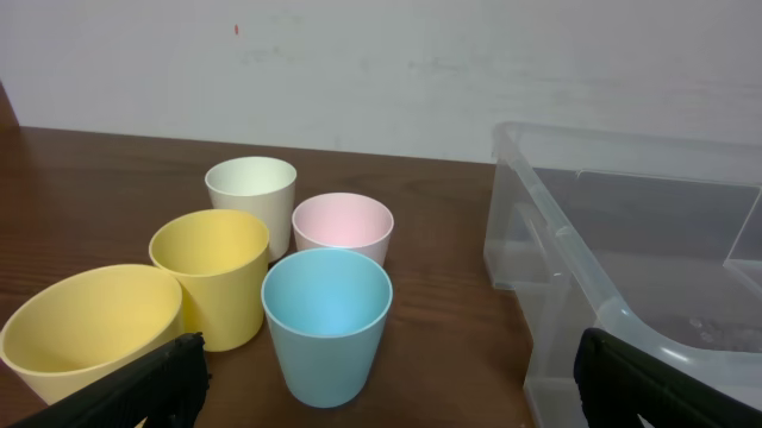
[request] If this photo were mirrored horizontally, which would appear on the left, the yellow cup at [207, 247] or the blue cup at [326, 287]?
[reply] The blue cup.
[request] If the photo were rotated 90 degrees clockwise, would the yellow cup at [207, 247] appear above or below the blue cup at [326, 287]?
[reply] Above.
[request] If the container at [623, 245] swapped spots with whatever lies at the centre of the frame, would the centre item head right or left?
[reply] Right.
